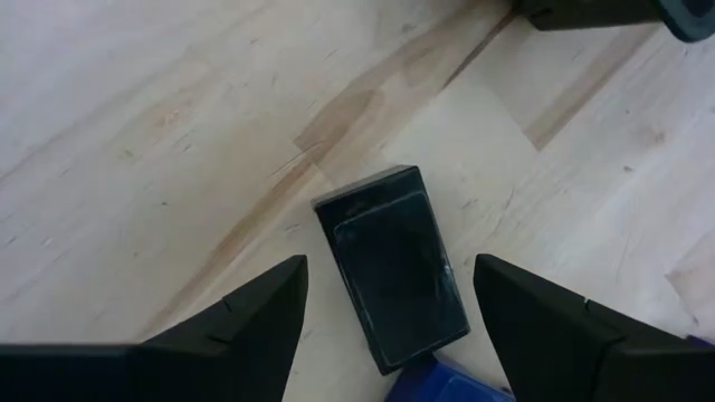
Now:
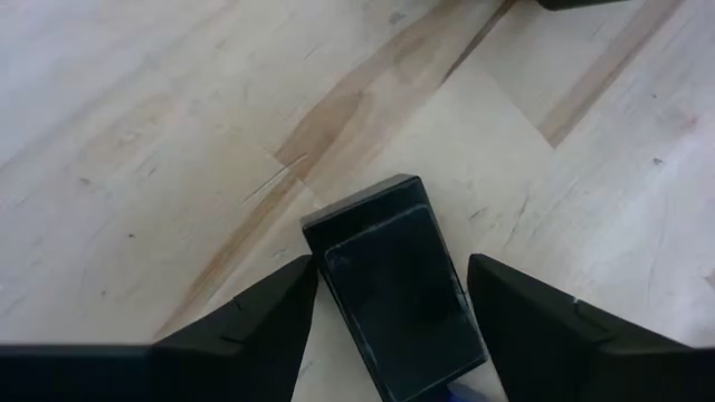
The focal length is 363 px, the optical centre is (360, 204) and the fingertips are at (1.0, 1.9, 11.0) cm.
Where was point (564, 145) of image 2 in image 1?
[547, 149]
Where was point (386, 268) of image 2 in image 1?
[386, 244]
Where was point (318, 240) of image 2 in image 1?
[328, 218]
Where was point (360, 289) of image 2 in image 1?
[362, 262]
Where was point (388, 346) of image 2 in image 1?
[384, 313]
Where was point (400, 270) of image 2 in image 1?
[398, 247]
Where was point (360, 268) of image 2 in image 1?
[363, 243]
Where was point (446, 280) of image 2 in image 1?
[437, 258]
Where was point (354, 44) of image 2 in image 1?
[369, 48]
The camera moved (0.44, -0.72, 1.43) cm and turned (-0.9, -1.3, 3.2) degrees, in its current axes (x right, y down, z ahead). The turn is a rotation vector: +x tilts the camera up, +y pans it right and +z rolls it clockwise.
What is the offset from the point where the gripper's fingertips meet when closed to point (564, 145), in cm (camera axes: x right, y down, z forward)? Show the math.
In image 1: (547, 149)
Lens distortion: small
Without the rotation = (547, 149) rotated by (0.9, 1.3, -3.2) degrees = (554, 132)
Parallax in y = 132 - 145 = -13 px
Pixels from centre = 132 - 204 = -72 px
Depth = (focal length · move down - pixels from centre · move ahead) / parallax = (363 · (-0.72) - (-72) · 1.43) / (-13) = (-261.36 - (-102.96)) / (-13) = -158.4 / (-13) = 12.2 cm
Right of the camera = (x - centre x) · depth / focal length = (564 - 360) · 12.2 / 363 = 6.9 cm
Down from the camera = (y - centre y) · depth / focal length = (145 - 204) · 12.2 / 363 = -2.0 cm
Offset = (right, down, depth) - fingertips = (6.9, -2.0, 12.2) - (1.0, 1.9, 11.0) = (5.9, -3.9, 1.2) cm
If I closed now, would that point be between the fingertips? no
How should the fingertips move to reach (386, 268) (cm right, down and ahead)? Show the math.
In image 1: (386, 244)
Lens distortion: small
Without the rotation = (386, 244) rotated by (0.9, 1.3, -3.2) degrees = (396, 237)
Parallax in y = 237 - 268 = -31 px
Pixels from centre = 237 - 204 = 33 px
Depth = (focal length · move down - pixels from centre · move ahead) / parallax = (363 · (-0.72) - 33 · 1.43) / (-31) = (-261.36 - 47.19) / (-31) = -308.55 / (-31) = 10.0 cm
Right of the camera = (x - centre x) · depth / focal length = (386 - 360) · 10.0 / 363 = 0.7 cm
Down from the camera = (y - centre y) · depth / focal length = (268 - 204) · 10.0 / 363 = 1.8 cm
Offset = (right, down, depth) - fingertips = (0.7, 1.8, 10.0) - (1.0, 1.9, 11.0) = (-0.3, -0.1, -1.0) cm
If I closed now, would that point be between the fingertips? yes
